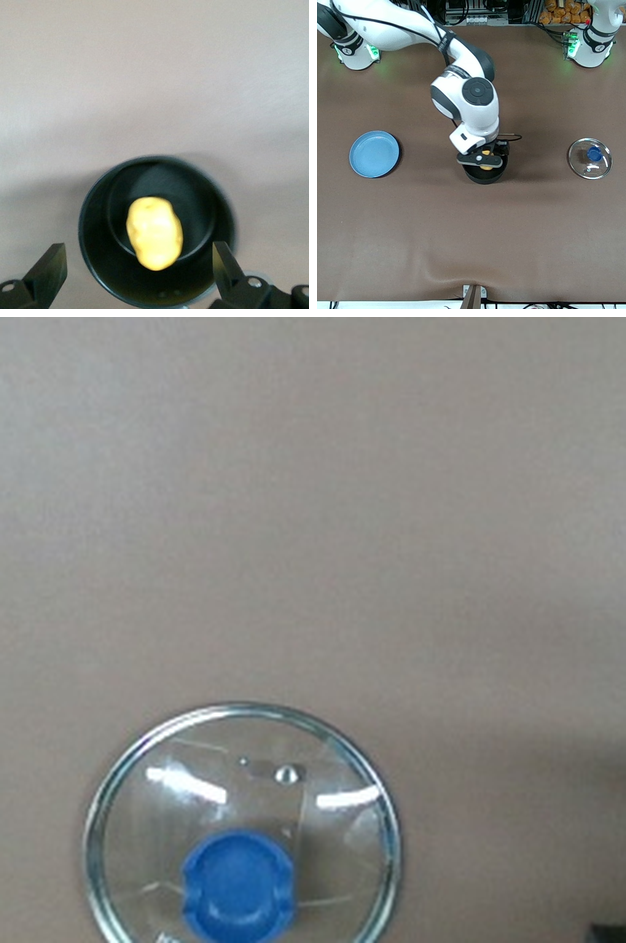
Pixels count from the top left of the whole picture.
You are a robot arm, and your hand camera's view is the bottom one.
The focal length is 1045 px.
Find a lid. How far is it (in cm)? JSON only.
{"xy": [242, 852], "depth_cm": 52.6}
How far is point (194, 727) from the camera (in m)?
0.569
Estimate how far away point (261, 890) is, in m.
0.526
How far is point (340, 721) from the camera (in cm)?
57.4
